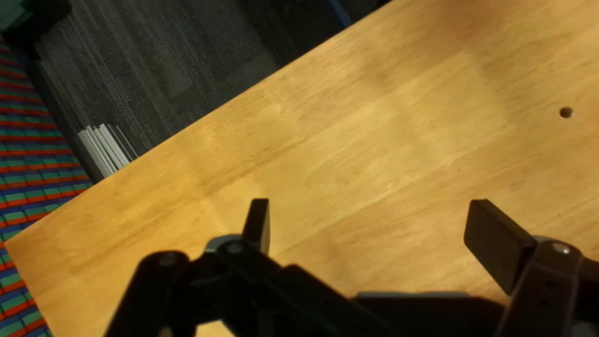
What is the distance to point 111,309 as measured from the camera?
36.6 cm

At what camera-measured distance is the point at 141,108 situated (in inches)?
45.64

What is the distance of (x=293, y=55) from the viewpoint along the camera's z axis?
3.539 ft

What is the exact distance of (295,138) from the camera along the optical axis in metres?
0.329

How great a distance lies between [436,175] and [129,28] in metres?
1.148

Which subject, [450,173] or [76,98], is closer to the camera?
[450,173]

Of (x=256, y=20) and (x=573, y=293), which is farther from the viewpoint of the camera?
(x=256, y=20)

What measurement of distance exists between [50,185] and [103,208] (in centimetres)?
65.3

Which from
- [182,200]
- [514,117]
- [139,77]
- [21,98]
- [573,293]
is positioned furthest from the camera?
[139,77]

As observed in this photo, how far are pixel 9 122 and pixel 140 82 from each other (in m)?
0.373

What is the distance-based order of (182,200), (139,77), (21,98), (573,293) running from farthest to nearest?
1. (139,77)
2. (21,98)
3. (182,200)
4. (573,293)

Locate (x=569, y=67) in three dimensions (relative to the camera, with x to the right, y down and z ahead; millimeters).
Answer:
(213, -80, 291)

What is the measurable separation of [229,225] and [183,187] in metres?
0.058

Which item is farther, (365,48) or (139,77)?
(139,77)

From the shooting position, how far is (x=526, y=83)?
11.69 inches

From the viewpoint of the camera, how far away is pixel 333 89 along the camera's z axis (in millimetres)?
322

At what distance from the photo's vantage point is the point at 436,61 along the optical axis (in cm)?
30.7

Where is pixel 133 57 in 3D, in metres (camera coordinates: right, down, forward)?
(-0.517, -0.347, 1.157)

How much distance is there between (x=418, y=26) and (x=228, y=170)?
206mm

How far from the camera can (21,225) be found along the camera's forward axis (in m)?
0.755

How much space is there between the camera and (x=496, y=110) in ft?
0.989

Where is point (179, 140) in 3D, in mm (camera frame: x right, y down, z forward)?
(-112, -26, 347)

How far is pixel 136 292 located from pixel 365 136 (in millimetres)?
253
